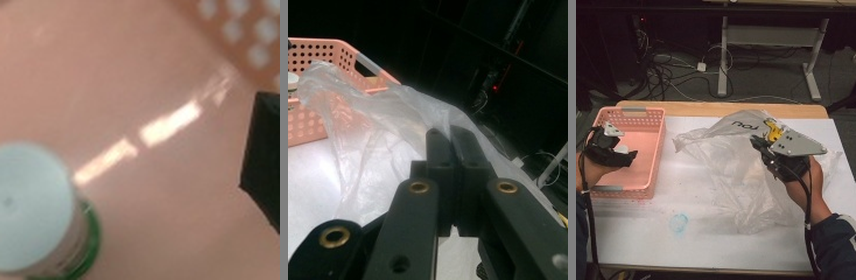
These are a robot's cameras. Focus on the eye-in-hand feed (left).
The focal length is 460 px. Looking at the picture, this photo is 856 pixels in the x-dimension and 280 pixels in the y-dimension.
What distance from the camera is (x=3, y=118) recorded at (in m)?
0.200

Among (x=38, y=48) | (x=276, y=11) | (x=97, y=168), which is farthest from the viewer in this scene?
(x=38, y=48)

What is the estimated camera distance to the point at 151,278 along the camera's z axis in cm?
16.9

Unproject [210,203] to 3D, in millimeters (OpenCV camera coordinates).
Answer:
(26, 24, 178)

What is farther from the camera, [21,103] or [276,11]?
[21,103]

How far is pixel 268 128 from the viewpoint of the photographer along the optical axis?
107 mm

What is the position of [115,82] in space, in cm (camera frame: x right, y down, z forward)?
(-1.1, -2.5, 20.1)

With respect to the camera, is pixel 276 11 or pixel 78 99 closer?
pixel 276 11

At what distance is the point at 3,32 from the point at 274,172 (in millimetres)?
160

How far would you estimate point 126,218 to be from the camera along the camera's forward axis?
0.178 metres

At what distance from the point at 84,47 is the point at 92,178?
6.4 centimetres

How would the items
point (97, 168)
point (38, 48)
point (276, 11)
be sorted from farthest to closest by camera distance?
1. point (38, 48)
2. point (97, 168)
3. point (276, 11)

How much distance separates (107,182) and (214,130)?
0.047 m

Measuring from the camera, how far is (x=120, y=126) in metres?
0.193

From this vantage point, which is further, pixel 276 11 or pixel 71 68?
pixel 71 68

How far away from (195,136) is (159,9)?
0.065 metres

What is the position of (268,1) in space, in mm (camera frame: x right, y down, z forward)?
(42, -47, 163)

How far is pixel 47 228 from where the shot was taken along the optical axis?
0.128 meters

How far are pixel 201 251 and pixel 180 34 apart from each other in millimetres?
95

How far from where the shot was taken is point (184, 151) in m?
0.186

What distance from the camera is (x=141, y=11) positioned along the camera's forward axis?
214mm

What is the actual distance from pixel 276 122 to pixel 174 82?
0.322ft

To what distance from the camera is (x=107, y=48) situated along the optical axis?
20.8 cm
